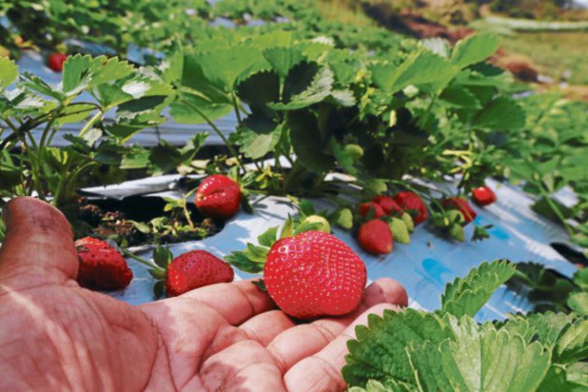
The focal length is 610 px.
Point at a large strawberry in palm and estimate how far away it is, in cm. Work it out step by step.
Pixel: (306, 273)
Edges: (233, 253), (362, 289)
Apparent size = √((362 - 233)² + (289 - 253)²) = 134 px
Actual size ≈ 5.1 cm
Depth = focal length × actual size / apparent size = 610 × 5.1 / 134 = 23.2 cm
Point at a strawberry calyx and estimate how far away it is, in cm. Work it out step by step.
Pixel: (265, 243)
Edges: (232, 265), (311, 220)
Apparent size = √((311 - 232)² + (265 - 220)²) = 91 px
Actual size ≈ 3.6 cm
Depth = focal length × actual size / apparent size = 610 × 3.6 / 91 = 24.1 cm
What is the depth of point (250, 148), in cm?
28.9
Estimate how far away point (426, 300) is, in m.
0.30
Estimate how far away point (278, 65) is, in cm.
30.0
